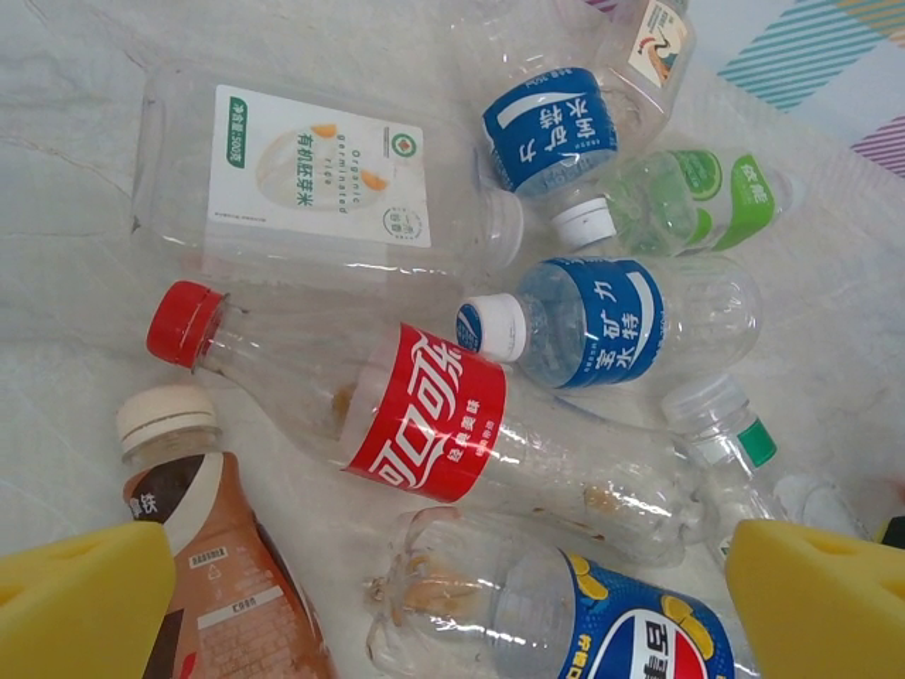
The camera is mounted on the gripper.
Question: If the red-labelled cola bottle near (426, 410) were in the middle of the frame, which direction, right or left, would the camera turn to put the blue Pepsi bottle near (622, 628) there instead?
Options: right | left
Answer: right

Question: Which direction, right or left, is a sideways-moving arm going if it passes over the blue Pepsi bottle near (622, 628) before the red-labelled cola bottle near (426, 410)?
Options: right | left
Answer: left

